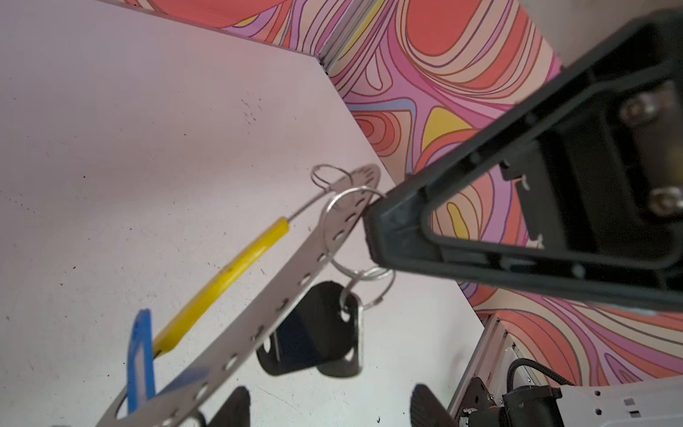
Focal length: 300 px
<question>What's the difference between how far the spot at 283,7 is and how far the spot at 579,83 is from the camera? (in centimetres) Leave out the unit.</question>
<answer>56.9</answer>
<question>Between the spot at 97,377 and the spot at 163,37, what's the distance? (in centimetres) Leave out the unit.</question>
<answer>44.5</answer>
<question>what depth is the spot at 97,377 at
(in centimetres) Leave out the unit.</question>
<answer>22.3</answer>
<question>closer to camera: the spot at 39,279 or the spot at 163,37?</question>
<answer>spot at 39,279</answer>
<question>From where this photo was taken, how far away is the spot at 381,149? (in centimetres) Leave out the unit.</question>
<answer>80.1</answer>
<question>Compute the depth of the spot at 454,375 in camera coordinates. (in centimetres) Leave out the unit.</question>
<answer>50.0</answer>
